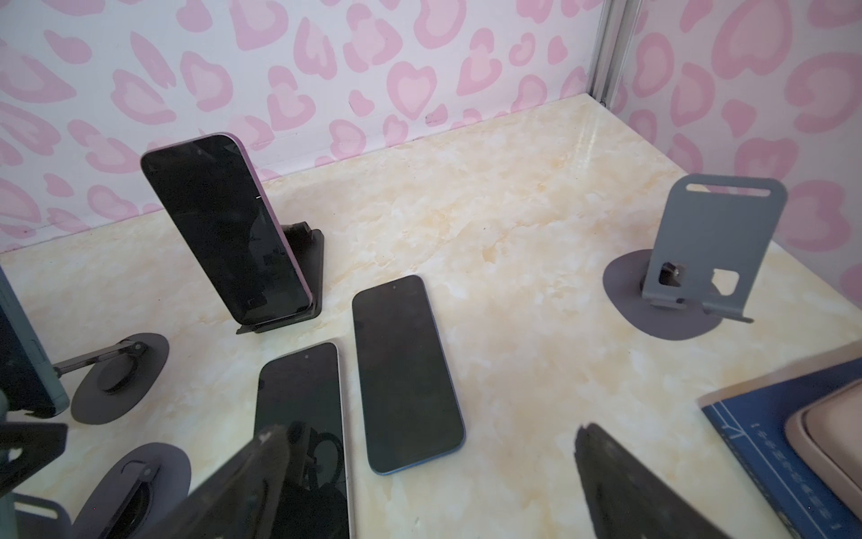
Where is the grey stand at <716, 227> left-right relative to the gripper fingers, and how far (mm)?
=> 186 mm to the right.
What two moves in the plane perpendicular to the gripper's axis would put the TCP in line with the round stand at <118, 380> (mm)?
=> 286 mm to the left; 124 mm down.
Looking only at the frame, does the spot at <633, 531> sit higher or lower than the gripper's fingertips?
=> Lower.
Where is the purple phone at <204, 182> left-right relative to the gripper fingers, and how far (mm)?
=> 161 mm to the left.
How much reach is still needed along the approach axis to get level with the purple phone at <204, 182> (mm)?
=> 165 mm.
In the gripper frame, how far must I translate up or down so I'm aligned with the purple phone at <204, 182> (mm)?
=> 42 mm up.
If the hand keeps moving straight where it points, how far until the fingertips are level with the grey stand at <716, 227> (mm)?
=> 120 mm.
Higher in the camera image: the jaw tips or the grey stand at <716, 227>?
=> The grey stand at <716, 227>.
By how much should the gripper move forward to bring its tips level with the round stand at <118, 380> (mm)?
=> 149 mm.
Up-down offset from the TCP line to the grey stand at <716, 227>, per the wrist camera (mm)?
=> 24 mm up.
